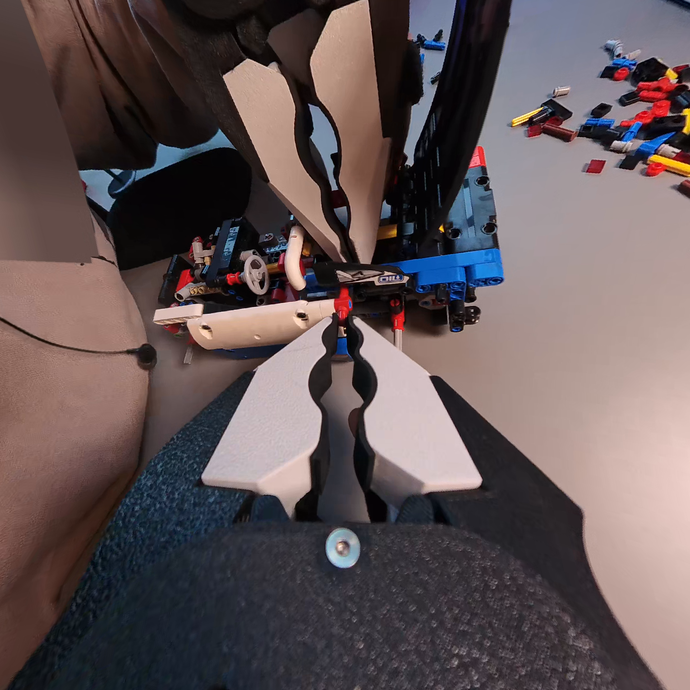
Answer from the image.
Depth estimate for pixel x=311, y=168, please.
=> Close to 5.3 in.
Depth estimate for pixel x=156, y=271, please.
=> Close to 11.6 in.
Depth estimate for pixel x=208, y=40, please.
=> Close to 4.5 in.
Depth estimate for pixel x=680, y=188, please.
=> Close to 6.5 in.
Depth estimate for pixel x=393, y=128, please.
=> Close to 4.7 in.
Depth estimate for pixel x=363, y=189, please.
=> Close to 5.2 in.
